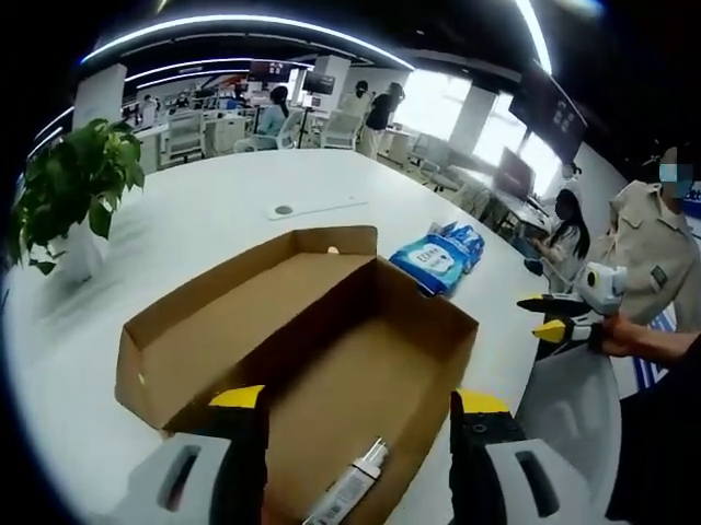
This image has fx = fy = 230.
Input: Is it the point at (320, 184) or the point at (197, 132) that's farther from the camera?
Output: the point at (197, 132)
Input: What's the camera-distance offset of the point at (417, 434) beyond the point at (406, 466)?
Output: 4.2 centimetres
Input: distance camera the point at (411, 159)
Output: 374.9 centimetres
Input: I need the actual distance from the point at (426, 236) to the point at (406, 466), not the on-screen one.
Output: 43.3 centimetres
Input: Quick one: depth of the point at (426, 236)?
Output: 47.8 centimetres
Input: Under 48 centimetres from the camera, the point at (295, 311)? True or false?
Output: true
